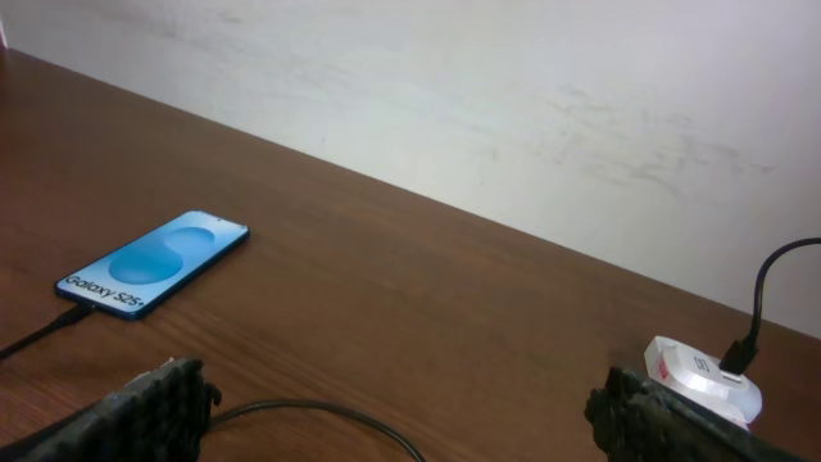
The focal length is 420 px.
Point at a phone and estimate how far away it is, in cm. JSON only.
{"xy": [126, 282], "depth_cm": 33.6}
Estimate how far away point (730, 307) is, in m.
0.568
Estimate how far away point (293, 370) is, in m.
0.309
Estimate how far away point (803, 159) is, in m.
0.479
